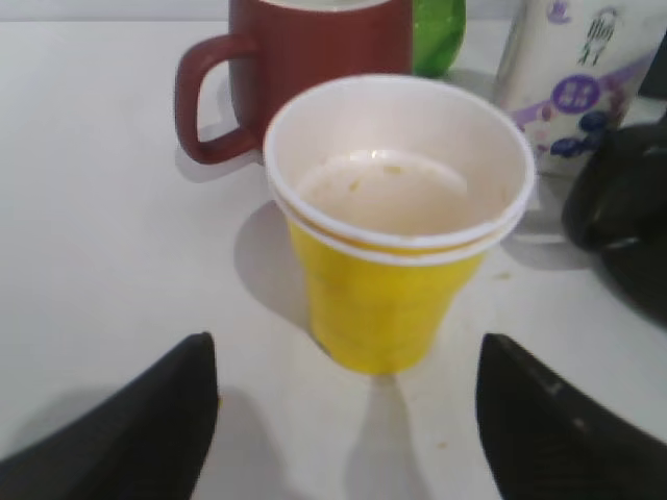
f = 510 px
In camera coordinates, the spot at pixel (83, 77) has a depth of 31.0cm.
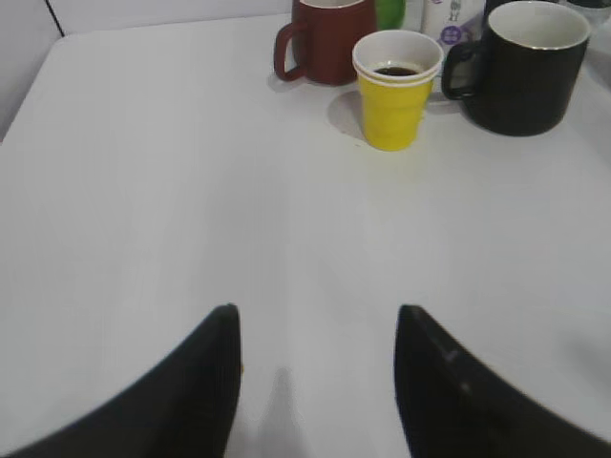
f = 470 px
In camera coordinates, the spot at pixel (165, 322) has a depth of 32.0cm.
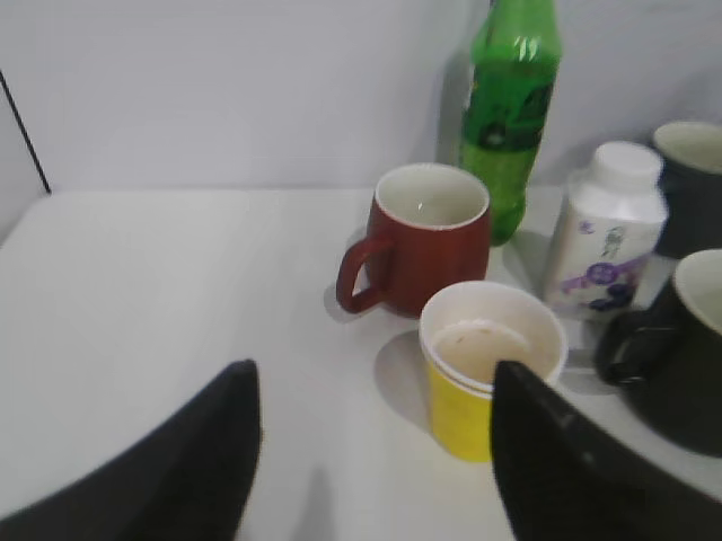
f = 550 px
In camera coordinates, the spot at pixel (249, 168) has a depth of 52.3cm.
